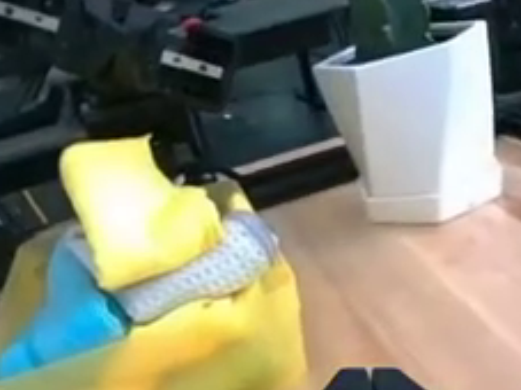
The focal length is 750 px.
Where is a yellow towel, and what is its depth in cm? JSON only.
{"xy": [150, 221], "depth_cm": 43.7}
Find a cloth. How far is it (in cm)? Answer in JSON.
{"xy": [232, 267], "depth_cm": 44.5}
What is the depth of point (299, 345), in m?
0.443
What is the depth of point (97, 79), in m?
0.543
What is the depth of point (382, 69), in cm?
57.2
